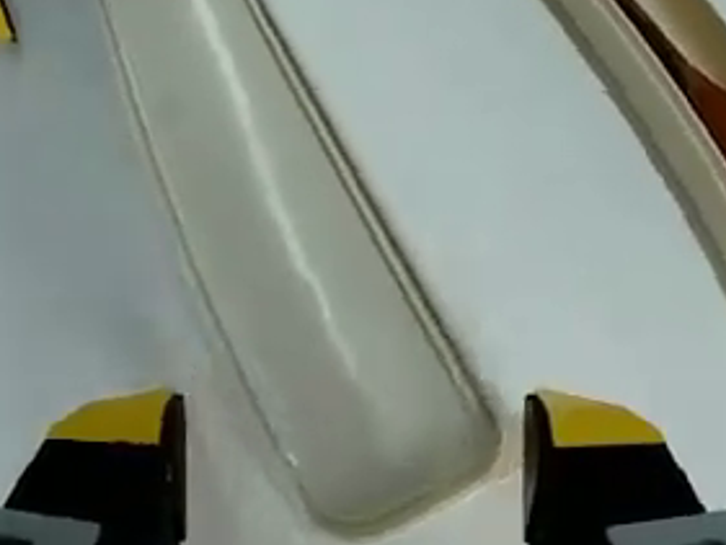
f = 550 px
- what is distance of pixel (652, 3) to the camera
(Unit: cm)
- Around 17.3 cm
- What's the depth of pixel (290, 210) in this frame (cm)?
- Around 14.9 cm
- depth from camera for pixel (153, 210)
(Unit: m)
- Around 0.145 m
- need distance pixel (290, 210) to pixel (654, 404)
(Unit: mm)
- Around 122 mm
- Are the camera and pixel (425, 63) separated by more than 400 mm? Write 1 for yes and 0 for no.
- 0
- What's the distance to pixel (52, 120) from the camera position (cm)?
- Around 14.8 cm
